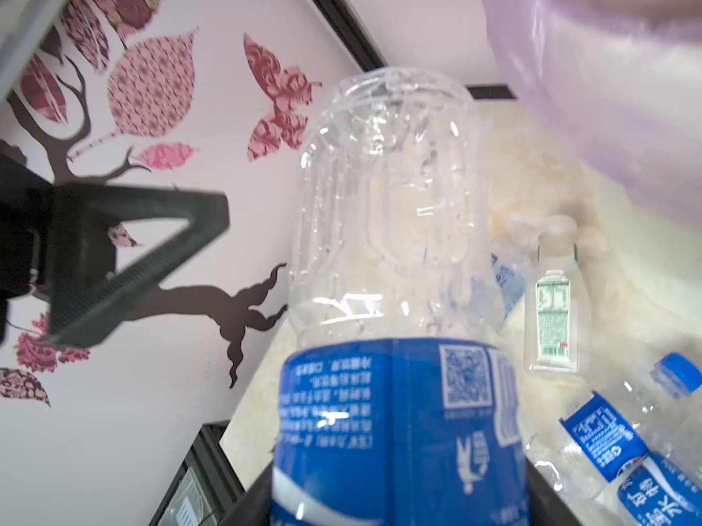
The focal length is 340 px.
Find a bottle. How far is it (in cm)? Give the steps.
Pixel: (557, 299)
Edges: (556, 376), (561, 215)
Size in pixels = sqrt((561 - 556)**2 + (376 - 215)**2) = 161 px
True size ~ 16.5 cm
Distance from the camera = focal length * true size / size in pixels = 340 * 16.5 / 161 = 34.8 cm
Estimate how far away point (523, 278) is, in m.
0.37
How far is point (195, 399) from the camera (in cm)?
64.2
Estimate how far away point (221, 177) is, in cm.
56.5
